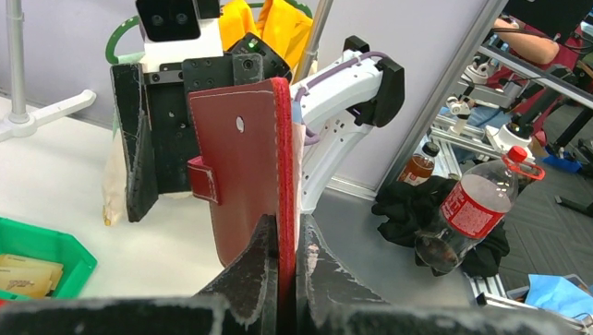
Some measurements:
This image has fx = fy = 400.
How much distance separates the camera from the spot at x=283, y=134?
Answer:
The depth is 0.106 m.
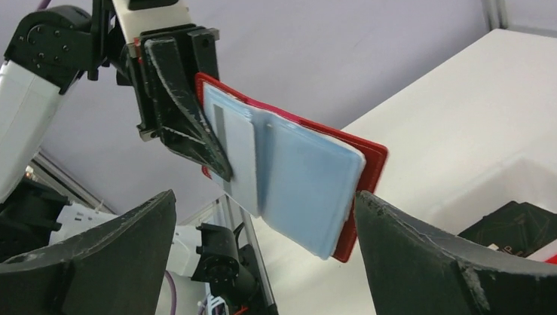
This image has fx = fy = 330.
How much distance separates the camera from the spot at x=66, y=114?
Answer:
The depth is 0.650 m.
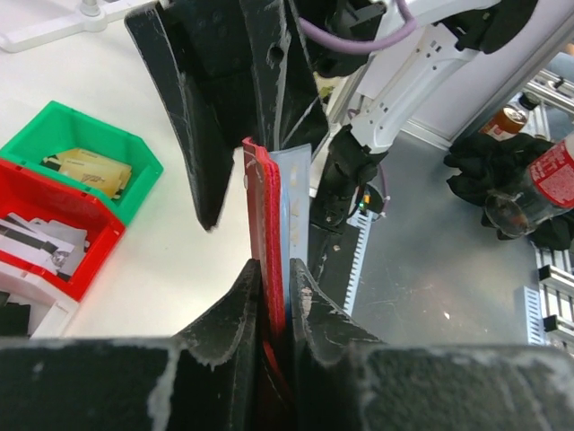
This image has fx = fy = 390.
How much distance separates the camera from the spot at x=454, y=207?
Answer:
The depth is 0.825 m.
